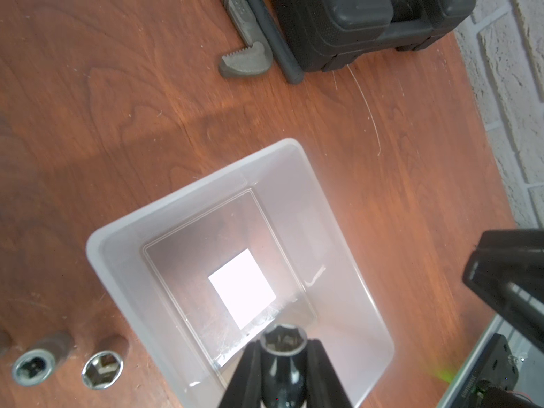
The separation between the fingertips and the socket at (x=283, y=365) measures 1.6 cm.
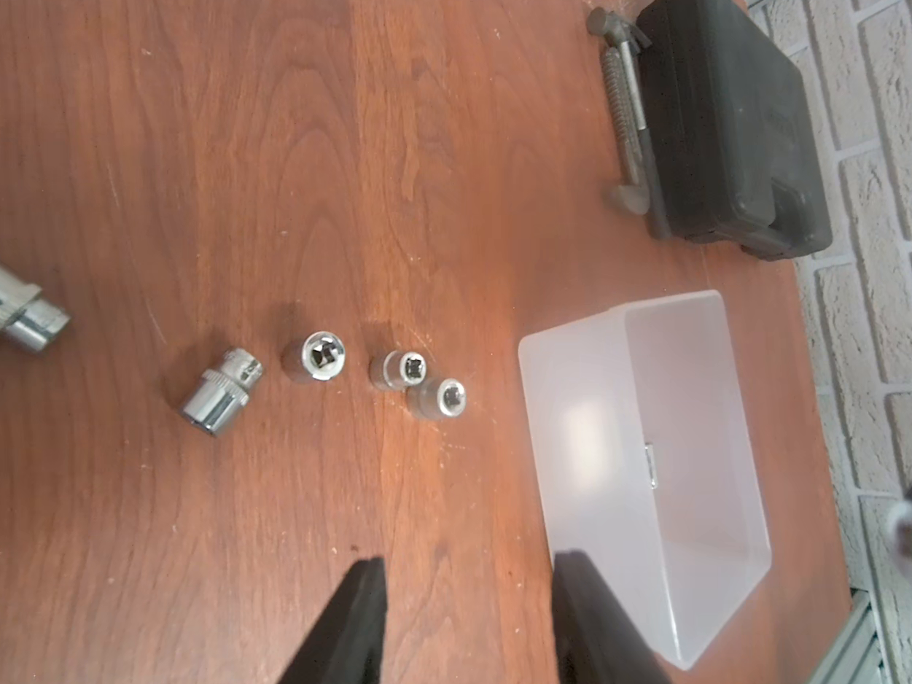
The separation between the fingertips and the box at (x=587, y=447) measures 14.5 cm.
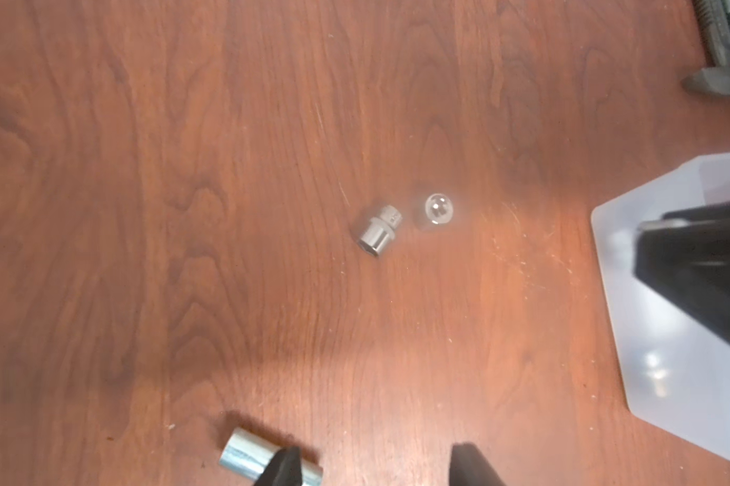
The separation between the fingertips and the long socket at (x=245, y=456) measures 9.9 cm.
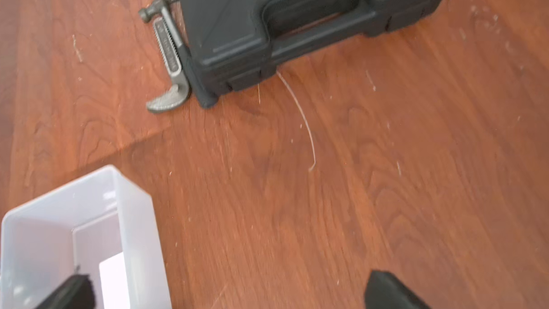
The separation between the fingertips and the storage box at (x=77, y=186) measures 19.9 cm.
